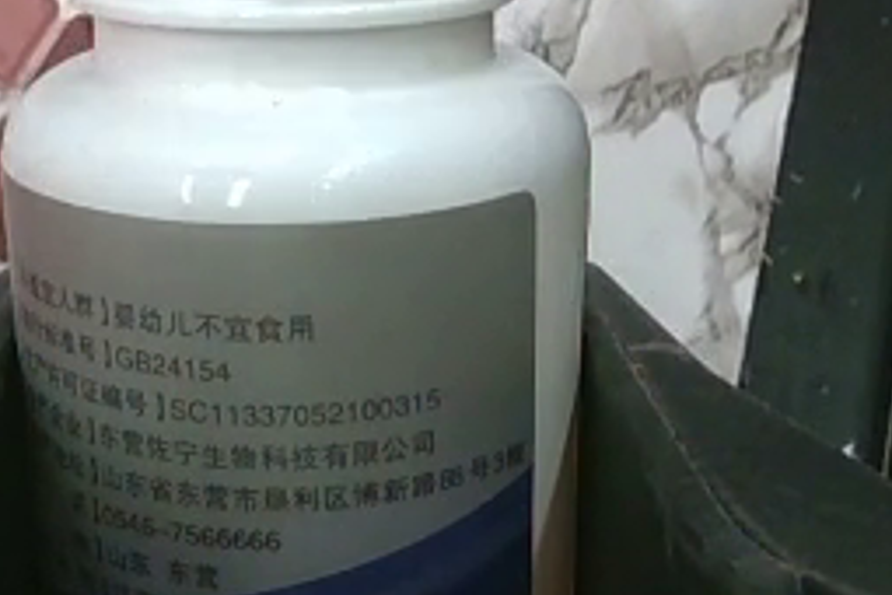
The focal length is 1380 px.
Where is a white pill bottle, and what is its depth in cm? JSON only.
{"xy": [302, 197], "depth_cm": 9.6}
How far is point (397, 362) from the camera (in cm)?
9.9
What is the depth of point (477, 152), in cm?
10.0
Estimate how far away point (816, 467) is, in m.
0.089
